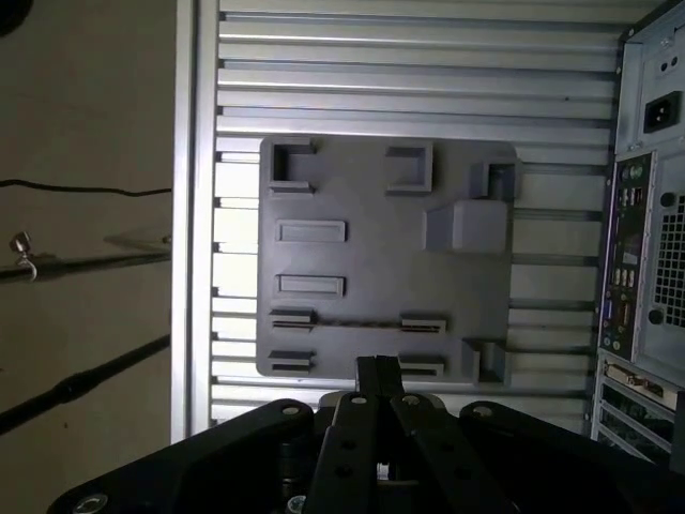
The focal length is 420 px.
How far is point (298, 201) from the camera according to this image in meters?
0.36

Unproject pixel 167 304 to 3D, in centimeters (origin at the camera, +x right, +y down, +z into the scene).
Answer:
(-48.1, 11.8, 115.4)

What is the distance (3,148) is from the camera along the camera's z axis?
3.781 feet

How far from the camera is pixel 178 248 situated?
1.212 ft

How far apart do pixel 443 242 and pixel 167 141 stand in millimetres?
1049

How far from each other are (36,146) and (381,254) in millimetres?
1214

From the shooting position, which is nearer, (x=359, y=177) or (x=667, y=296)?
(x=667, y=296)

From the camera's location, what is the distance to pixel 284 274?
35.9cm

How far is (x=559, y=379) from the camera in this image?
0.37 metres

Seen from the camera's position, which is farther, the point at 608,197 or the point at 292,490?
the point at 608,197

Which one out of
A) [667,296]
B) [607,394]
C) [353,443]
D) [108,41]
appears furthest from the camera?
[108,41]

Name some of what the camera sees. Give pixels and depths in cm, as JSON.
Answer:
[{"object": "grey fixture plate", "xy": [375, 246], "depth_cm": 35.8}]

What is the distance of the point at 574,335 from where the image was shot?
367 millimetres

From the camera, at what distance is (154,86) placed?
1.12 metres

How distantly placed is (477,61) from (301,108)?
15.4cm

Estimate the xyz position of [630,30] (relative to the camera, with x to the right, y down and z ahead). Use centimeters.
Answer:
(23.0, -18.4, 33.4)

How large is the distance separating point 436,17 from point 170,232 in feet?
3.17

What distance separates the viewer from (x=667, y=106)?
310mm
